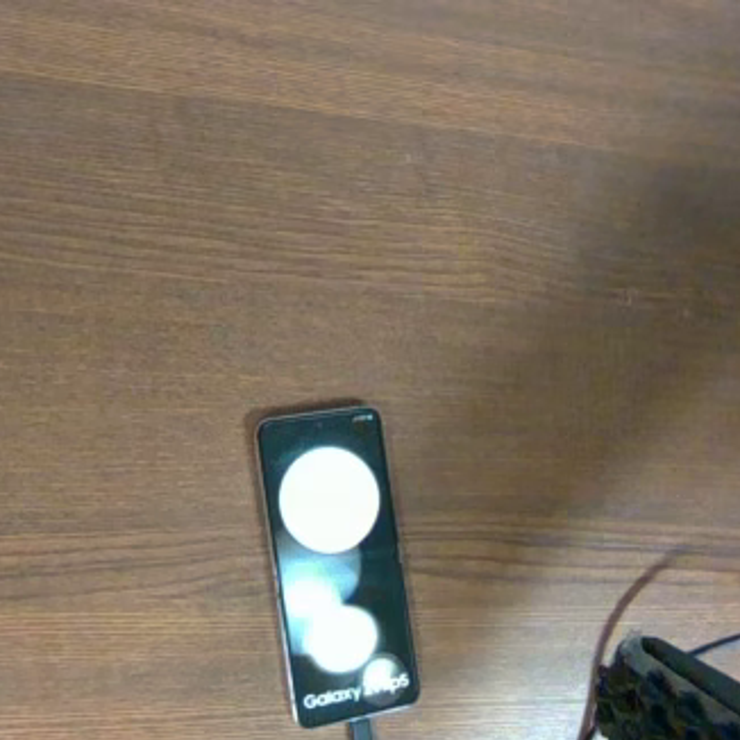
Operator: The phone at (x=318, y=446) sideways from the fingers: how far (centimetres)? Format: JSON Positive means left.
Robot: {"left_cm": -2.2}
Operator: What forward distance along the gripper's pointing direction separates the fingertips from the phone (centimetres)? Format: JSON
Robot: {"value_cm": 28.2}
